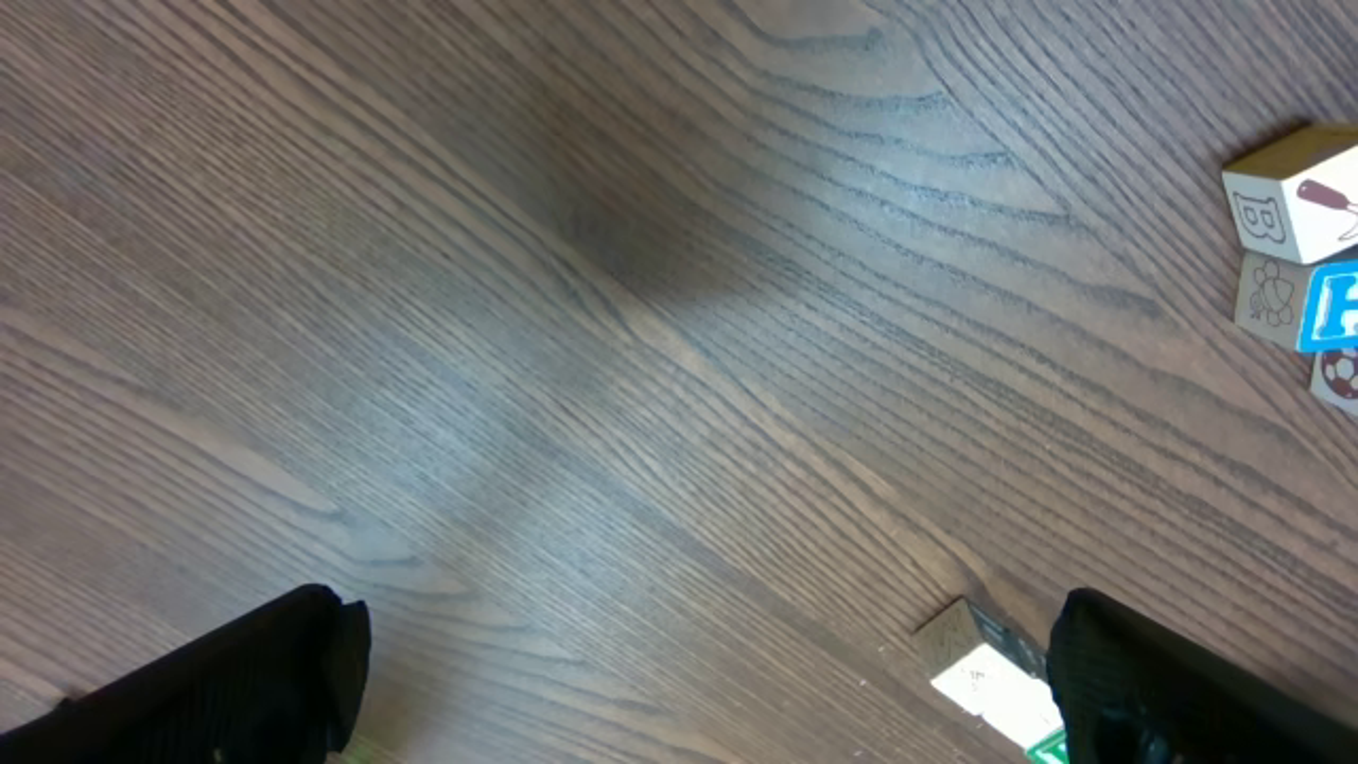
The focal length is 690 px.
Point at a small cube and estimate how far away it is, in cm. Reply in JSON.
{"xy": [1295, 181], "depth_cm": 20.6}
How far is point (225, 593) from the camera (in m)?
0.327
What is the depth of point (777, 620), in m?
0.318
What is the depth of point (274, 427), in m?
0.290
